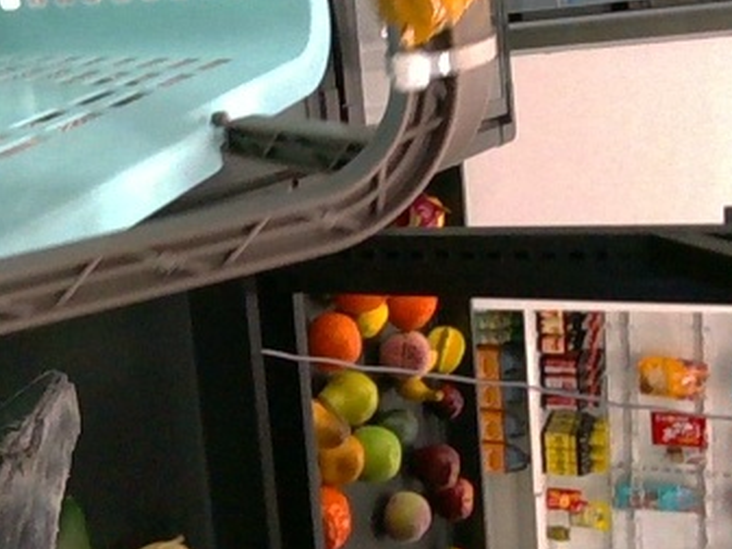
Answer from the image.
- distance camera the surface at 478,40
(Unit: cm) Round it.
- 19 cm, roughly.
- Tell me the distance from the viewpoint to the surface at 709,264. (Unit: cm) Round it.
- The surface at 709,264 sits about 69 cm away.
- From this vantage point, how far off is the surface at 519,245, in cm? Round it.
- Somewhere near 79 cm.
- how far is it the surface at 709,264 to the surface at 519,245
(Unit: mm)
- Straight line: 167 mm.
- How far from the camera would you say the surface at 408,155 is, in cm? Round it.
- Roughly 19 cm.
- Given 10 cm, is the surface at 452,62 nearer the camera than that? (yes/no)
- No.
